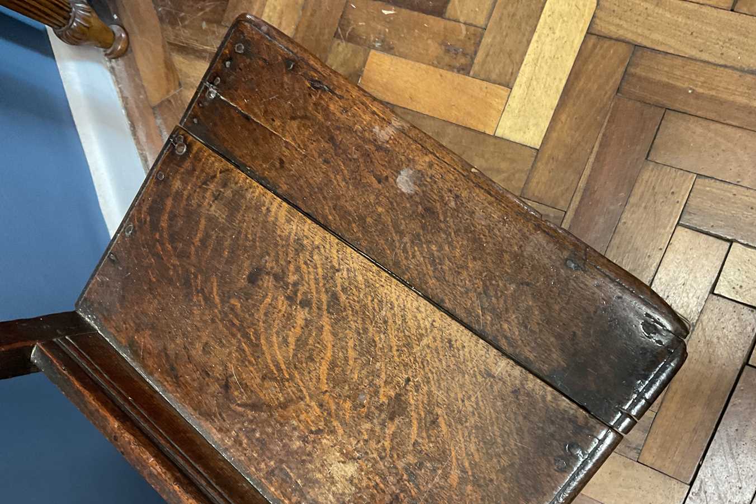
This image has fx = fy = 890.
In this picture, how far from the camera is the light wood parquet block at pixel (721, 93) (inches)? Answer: 40.6 in
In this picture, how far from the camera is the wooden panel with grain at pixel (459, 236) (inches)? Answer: 27.5 in
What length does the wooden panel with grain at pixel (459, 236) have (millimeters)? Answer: 432 mm
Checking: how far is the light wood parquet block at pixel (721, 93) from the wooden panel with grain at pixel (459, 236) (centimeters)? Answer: 49.9 cm
